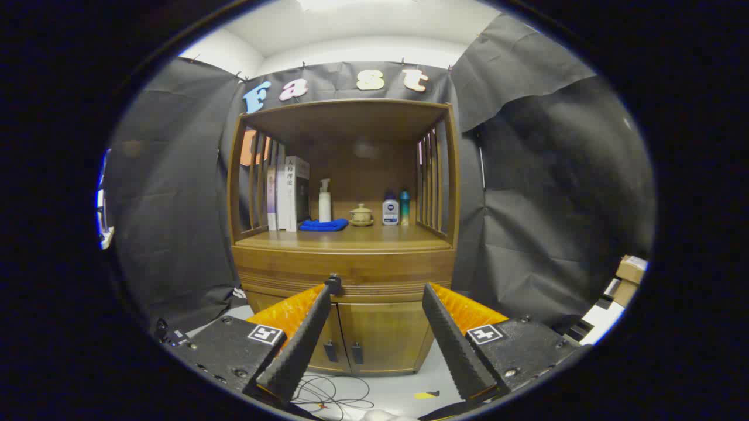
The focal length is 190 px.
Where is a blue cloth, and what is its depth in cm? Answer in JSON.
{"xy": [311, 225], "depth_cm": 57.2}
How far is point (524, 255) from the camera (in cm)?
63.8
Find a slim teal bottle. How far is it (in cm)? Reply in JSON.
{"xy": [404, 193], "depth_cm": 69.7}
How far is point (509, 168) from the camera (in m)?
0.767
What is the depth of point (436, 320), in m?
0.103
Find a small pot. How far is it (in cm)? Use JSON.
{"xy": [360, 214], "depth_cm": 65.0}
